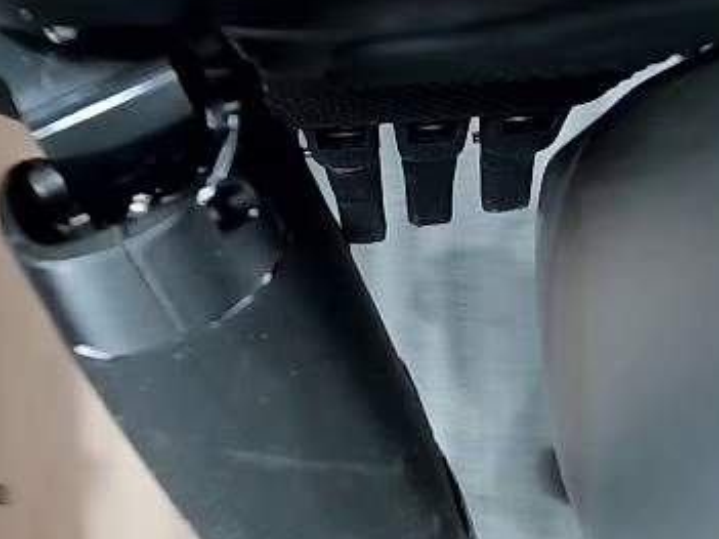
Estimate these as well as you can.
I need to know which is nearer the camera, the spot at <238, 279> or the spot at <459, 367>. Pretty sure it's the spot at <238, 279>.
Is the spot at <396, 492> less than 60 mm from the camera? no
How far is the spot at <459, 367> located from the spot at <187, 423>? Around 597 mm, point to point.
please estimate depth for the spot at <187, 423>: Depth: 71 mm.
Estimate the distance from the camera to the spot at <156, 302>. Looks like 63 mm.
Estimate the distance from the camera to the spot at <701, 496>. Around 106 mm.
